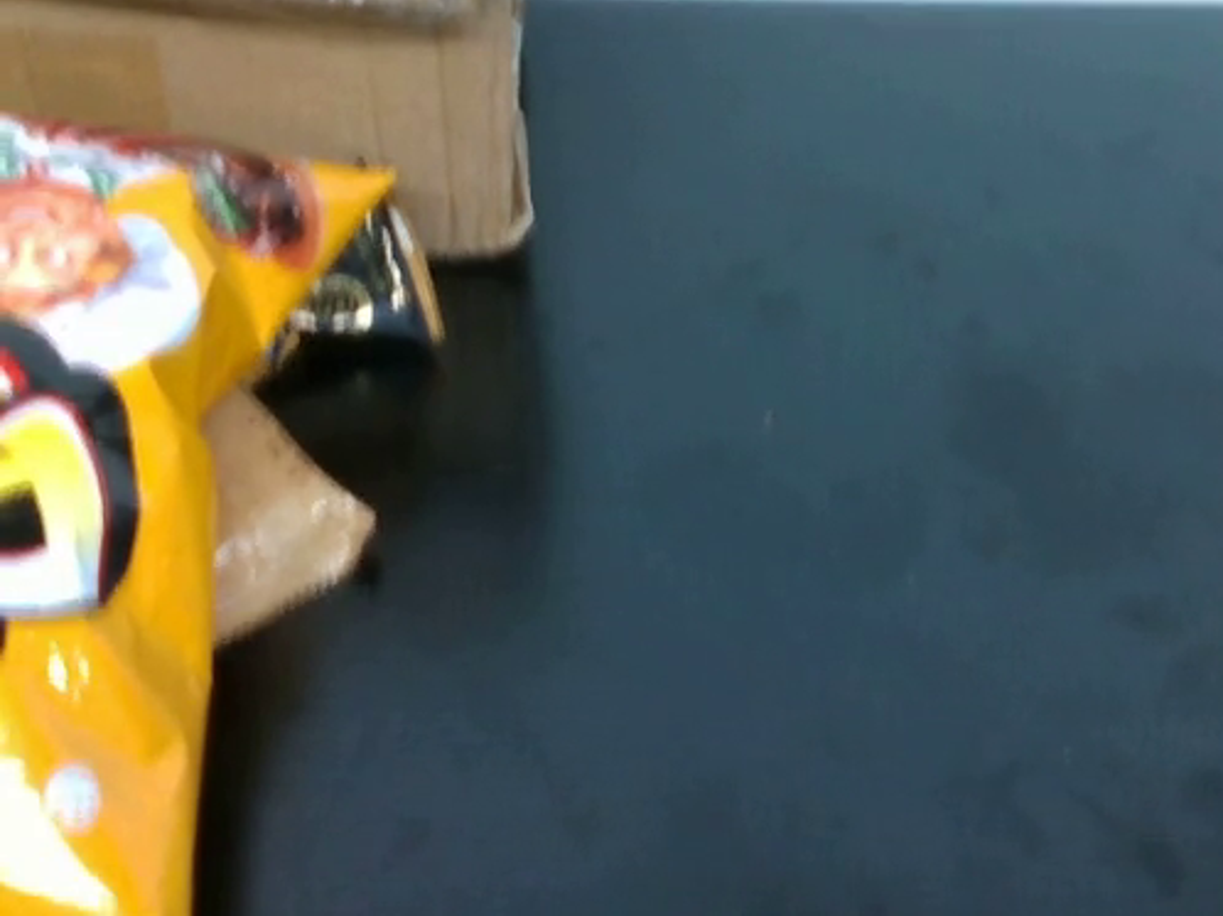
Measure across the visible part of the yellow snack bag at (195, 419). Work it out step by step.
True size ~ 15.7 cm
Edges: (195, 148), (195, 816)
Size in the image = 816 - 148 = 668 px
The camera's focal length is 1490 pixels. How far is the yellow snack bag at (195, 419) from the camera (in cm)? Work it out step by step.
Depth = focal length * true size / size in the image = 1490 * 15.7 / 668 = 35.0 cm
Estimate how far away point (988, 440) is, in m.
0.447
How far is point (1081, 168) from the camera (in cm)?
56.8
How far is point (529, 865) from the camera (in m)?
0.331
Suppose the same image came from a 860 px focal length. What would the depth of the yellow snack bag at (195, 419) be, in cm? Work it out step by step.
Depth = focal length * true size / size in the image = 860 * 15.7 / 668 = 20.2 cm
